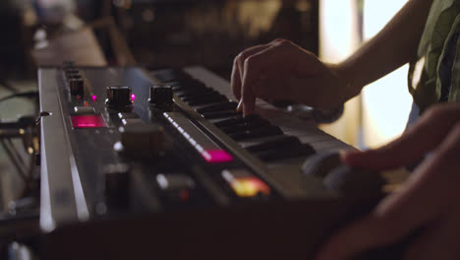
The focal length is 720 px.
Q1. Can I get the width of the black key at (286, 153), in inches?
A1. 0.4 in

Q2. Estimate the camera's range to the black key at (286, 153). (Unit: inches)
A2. 32.3 in

